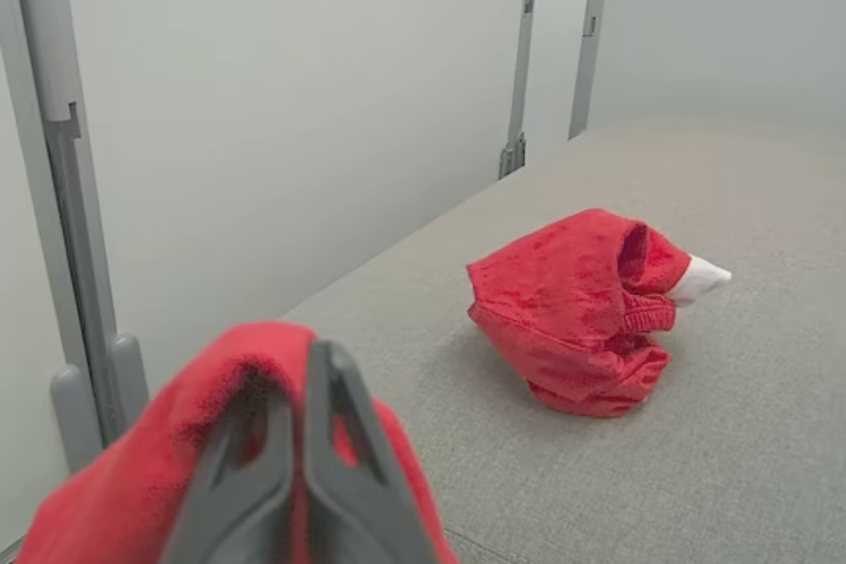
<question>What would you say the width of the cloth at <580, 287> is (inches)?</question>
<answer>4.9 inches</answer>
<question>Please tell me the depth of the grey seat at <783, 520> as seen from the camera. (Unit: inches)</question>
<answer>16.1 inches</answer>
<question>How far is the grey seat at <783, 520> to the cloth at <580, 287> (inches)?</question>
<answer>6.5 inches</answer>
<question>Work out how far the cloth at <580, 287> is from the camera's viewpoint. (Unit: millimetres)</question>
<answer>450 millimetres</answer>
